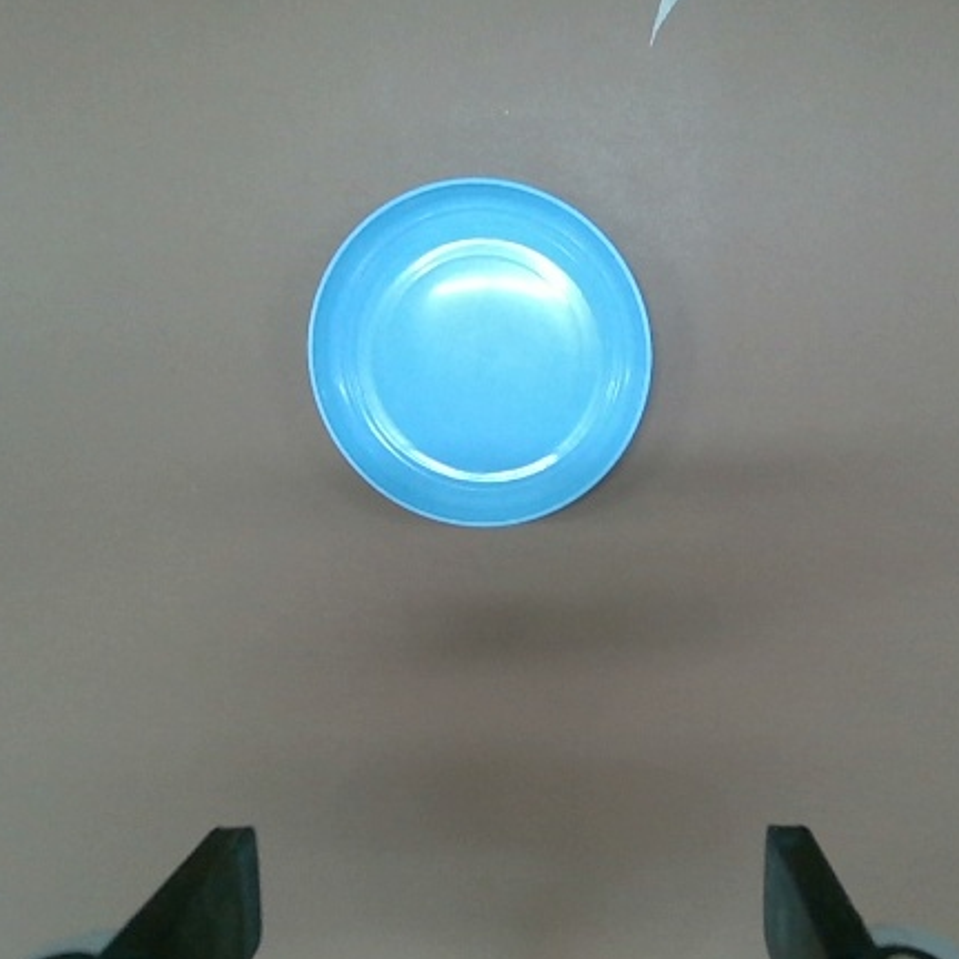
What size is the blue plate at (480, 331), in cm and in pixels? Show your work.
Real span ≈ 19.7 cm
Edges: (480, 180), (480, 525)
Span in pixels = 525 - 180 = 345 px
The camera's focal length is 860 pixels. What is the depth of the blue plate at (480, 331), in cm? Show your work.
Distance = focal length × real span / span in pixels = 860 × 19.7 / 345 = 49.1 cm
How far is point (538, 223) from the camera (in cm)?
49.0
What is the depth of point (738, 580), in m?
0.549
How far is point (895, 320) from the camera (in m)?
0.510
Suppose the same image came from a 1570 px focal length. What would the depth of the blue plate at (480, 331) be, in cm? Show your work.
Distance = focal length × real span / span in pixels = 1570 × 19.7 / 345 = 89.6 cm
